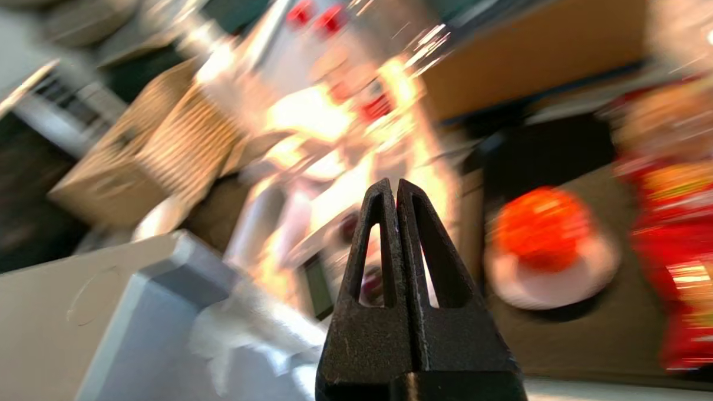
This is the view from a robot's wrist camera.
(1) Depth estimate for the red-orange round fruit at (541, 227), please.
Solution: About 34.7 centimetres.
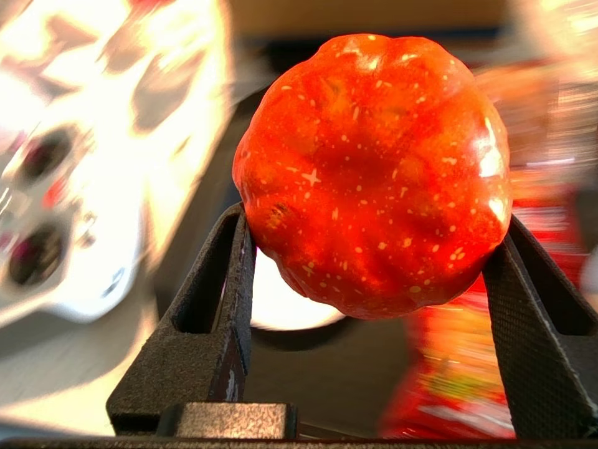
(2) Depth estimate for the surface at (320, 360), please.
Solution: About 25.2 centimetres.
